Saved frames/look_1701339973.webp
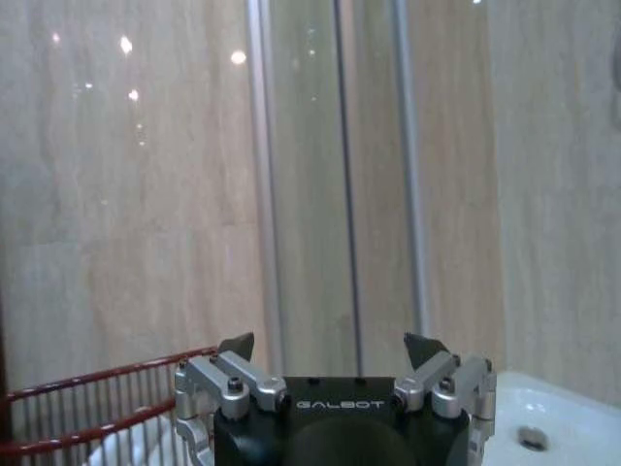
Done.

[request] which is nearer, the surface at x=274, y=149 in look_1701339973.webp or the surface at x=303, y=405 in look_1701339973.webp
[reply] the surface at x=303, y=405 in look_1701339973.webp
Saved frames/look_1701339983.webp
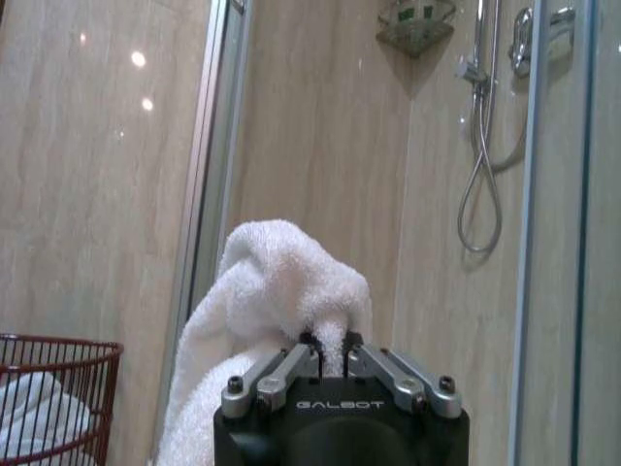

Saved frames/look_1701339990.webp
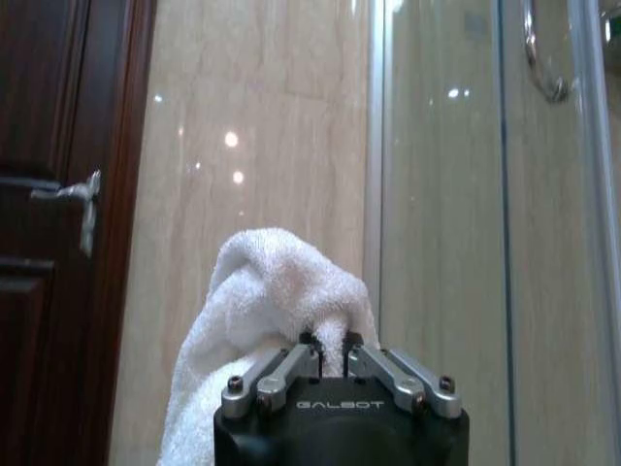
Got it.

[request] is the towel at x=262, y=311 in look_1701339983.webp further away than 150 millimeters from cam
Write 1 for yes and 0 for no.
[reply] 1
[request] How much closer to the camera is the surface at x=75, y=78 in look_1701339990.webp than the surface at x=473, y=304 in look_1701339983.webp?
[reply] 220 millimeters
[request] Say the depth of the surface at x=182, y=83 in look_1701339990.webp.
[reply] 677 millimeters
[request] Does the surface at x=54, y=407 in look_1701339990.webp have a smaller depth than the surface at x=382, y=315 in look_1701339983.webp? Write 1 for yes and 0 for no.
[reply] 1
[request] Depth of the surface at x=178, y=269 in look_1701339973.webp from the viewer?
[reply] 670 millimeters
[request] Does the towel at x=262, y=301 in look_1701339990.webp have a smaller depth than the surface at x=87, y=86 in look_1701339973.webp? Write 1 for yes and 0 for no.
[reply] 1
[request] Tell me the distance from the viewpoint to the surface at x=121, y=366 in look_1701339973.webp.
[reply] 625 millimeters
